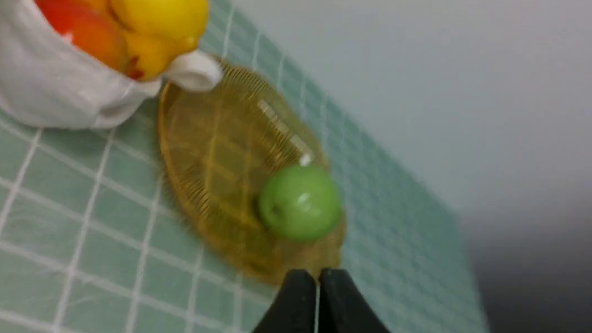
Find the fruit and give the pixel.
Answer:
[160,5]

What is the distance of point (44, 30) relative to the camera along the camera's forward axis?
0.265 meters

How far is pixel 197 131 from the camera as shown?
1.343ft

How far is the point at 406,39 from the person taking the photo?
2.076ft

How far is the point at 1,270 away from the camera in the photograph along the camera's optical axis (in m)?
0.268

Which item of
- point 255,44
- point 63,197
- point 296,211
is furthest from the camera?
point 255,44

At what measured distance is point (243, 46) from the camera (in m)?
0.520

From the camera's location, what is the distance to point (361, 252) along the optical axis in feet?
1.704

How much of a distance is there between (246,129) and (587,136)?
0.529 meters

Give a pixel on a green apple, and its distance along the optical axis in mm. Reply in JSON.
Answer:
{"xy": [299, 202], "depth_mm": 394}

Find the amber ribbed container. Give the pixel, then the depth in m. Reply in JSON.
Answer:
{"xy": [212, 158], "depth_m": 0.409}

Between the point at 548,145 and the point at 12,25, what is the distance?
700 millimetres

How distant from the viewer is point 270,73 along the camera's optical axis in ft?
1.764

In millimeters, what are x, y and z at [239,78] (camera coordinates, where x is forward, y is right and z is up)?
(477, -53, 83)

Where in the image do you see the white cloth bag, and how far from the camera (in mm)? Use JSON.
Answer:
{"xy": [34, 80], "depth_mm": 277}

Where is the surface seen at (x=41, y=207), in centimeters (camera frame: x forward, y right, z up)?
(29.5, -14.7, -2.4)

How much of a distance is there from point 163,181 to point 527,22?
0.483 meters

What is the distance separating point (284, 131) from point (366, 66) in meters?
0.220

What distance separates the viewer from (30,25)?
26.4 centimetres

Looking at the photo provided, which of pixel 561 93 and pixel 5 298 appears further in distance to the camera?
pixel 561 93

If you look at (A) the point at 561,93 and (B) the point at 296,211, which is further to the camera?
(A) the point at 561,93
